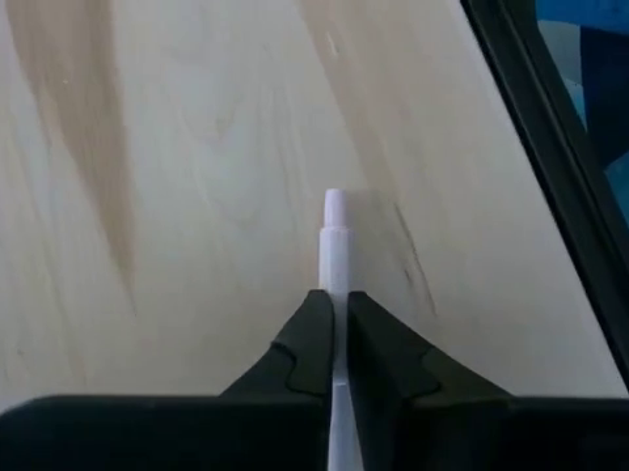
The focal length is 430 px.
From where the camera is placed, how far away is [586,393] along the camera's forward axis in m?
0.123

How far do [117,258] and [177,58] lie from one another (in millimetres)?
63

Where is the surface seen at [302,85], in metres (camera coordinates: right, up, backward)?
(-0.004, 0.047, -0.133)

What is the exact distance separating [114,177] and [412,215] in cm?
8.9

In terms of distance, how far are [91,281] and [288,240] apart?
0.057 m

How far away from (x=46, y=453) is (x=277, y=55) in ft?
0.408

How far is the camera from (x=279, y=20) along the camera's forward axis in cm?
13.5

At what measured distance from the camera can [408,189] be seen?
131 mm

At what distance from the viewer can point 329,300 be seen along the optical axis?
0.325 feet

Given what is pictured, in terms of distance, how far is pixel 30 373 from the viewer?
112 mm

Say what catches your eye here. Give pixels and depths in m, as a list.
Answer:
- thin pale stick (334,249): 0.122 m
- black frame rail (553,170): 0.128 m

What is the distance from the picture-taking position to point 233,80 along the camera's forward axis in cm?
13.0

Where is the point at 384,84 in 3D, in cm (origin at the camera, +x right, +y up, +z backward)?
(2.2, 4.8, -13.5)

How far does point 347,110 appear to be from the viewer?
0.437 ft

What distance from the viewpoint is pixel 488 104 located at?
136 mm
